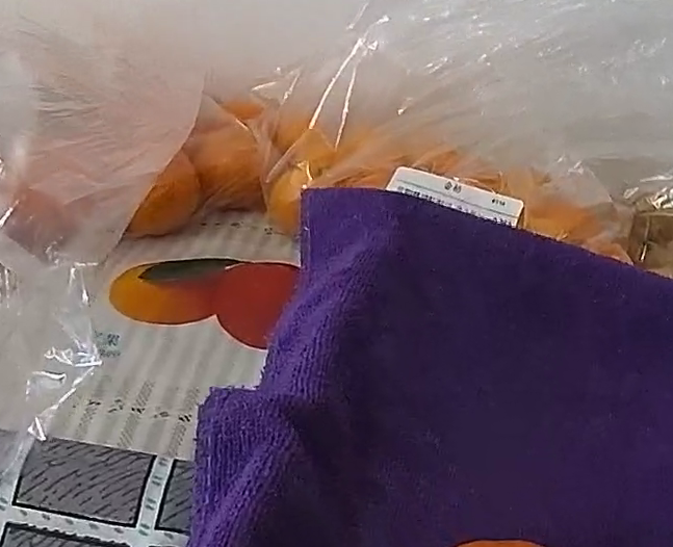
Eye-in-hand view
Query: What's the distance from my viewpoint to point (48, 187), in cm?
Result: 20.3 cm.
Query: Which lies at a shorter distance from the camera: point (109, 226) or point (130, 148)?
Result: Point (109, 226).
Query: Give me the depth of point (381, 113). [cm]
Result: 28.1 cm.
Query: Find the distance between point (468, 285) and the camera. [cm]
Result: 22.1 cm.
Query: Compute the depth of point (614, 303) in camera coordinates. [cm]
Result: 22.0 cm.
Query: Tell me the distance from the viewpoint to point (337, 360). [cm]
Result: 16.5 cm.
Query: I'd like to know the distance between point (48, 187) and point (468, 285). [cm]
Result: 15.1 cm.
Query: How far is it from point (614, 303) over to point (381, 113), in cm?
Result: 13.1 cm.
